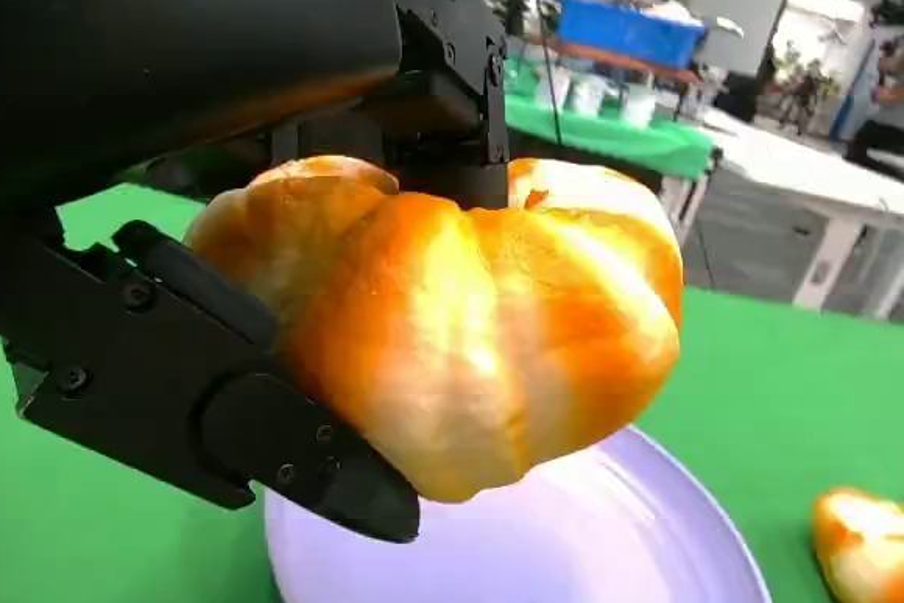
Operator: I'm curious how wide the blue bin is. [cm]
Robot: 7.3 centimetres
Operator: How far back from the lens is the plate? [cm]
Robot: 26.8 centimetres
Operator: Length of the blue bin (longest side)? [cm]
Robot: 23.6 centimetres
